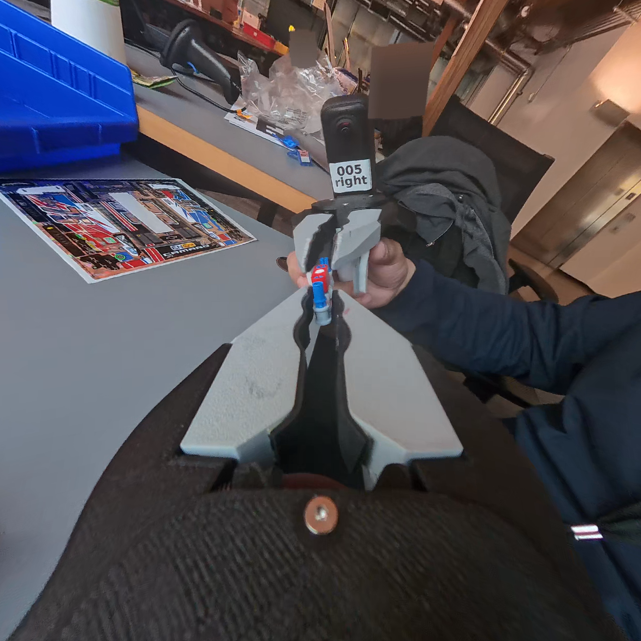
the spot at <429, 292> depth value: 340 millimeters
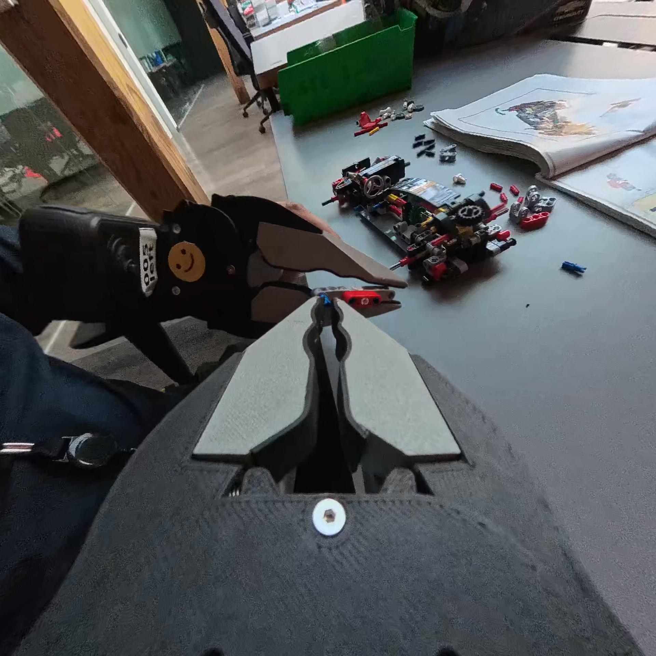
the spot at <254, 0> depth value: 3142 millimeters
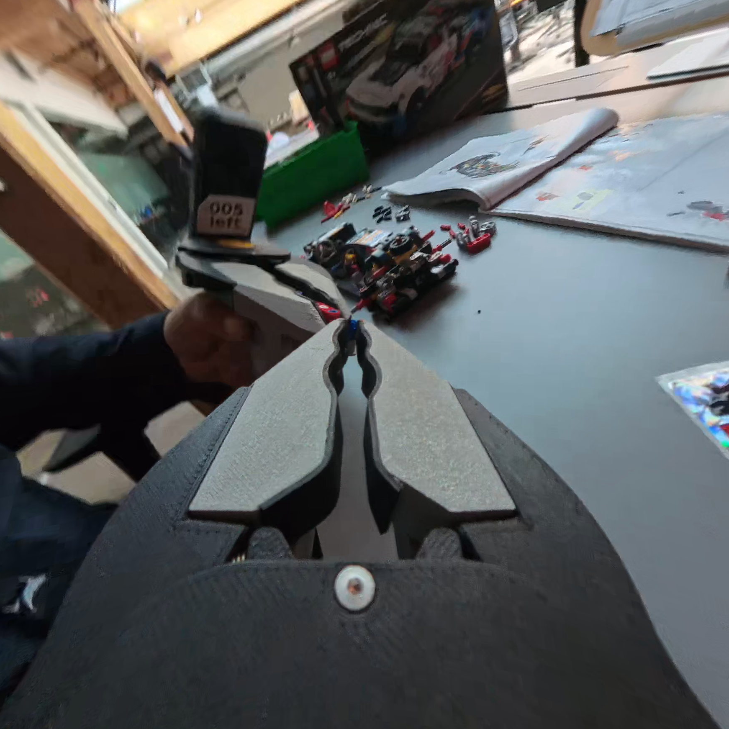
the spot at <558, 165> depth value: 383 millimeters
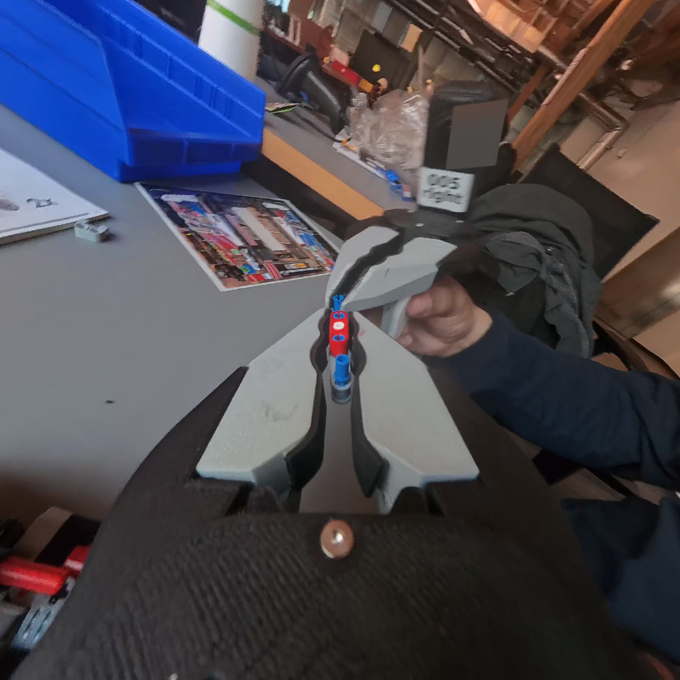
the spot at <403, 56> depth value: 4388 millimeters
